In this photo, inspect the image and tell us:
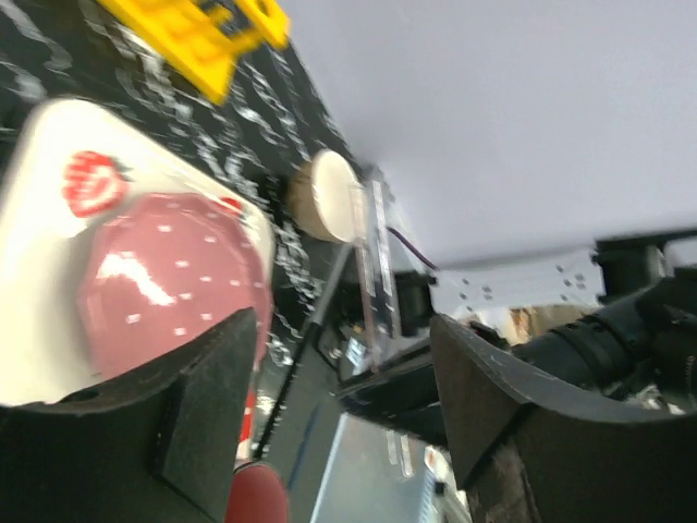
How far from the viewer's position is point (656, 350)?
0.709ft

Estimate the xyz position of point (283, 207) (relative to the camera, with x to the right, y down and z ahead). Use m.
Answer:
(-0.086, -0.075, 0.549)

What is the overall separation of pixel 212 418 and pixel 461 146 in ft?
2.433

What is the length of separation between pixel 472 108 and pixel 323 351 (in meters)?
0.465

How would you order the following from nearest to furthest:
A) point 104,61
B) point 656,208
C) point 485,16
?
point 104,61
point 485,16
point 656,208

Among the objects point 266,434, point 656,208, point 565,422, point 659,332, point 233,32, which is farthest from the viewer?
point 656,208

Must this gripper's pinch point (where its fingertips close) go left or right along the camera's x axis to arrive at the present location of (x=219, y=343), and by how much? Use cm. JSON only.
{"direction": "left", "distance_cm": 3.1}

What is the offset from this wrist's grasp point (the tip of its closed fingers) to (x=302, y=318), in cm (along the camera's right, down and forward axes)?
(-6.0, 5.0, 40.4)

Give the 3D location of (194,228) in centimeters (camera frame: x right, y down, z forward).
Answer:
(-14.7, -3.5, 40.1)

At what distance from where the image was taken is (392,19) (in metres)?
0.636

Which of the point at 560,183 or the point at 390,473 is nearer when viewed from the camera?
the point at 390,473

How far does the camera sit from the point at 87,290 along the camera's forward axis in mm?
297

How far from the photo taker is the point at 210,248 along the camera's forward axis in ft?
1.363

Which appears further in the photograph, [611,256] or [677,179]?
[677,179]

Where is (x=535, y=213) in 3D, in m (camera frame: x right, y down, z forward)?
(0.359, -0.102, 0.819)

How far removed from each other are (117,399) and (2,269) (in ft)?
0.893

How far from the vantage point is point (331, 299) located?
2.017 feet

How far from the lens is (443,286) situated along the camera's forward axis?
542 millimetres

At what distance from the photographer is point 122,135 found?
1.153 ft

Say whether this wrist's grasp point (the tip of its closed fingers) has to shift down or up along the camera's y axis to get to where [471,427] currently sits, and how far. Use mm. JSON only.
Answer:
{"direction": "down", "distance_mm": 20}

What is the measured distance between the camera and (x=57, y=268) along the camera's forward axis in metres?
0.301

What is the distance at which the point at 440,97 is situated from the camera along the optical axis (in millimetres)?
705

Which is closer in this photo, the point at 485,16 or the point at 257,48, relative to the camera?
the point at 257,48

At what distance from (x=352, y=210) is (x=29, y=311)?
1.277 ft

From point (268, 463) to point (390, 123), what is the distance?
58.1 centimetres

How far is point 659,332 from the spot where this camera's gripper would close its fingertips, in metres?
0.181

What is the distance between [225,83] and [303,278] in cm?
25.4
